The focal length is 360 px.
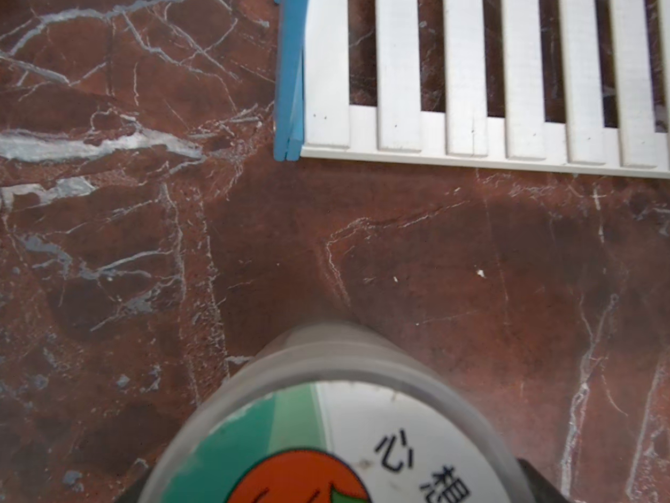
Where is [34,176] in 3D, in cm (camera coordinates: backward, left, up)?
(-14.9, 12.2, 2.8)

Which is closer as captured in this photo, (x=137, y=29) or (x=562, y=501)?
(x=562, y=501)

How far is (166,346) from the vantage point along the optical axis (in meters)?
0.148

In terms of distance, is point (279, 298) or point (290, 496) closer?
point (290, 496)

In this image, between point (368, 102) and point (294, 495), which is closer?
point (294, 495)

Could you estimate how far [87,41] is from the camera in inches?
6.29

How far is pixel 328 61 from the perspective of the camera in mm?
157

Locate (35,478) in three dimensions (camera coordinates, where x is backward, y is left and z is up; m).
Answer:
(-0.134, 0.115, -0.082)

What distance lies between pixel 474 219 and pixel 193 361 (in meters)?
0.145

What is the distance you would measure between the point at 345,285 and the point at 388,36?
4.12 inches

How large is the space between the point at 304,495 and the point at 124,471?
0.114 meters

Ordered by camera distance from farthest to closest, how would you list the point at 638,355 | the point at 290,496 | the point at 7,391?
the point at 638,355 > the point at 7,391 > the point at 290,496

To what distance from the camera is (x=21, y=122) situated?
0.151m

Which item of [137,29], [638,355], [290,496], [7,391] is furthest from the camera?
[638,355]

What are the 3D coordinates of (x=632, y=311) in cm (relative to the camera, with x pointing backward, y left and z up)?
(-19.1, -16.0, -3.1)

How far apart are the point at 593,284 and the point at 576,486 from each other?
3.79 inches

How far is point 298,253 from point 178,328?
0.193ft

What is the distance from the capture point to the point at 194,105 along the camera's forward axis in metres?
0.164

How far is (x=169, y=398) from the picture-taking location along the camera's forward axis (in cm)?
14.6

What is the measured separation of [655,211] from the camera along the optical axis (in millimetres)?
202

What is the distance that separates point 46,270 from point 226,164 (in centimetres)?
8.2

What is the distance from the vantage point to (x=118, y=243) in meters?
0.151

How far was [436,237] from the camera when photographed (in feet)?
0.577
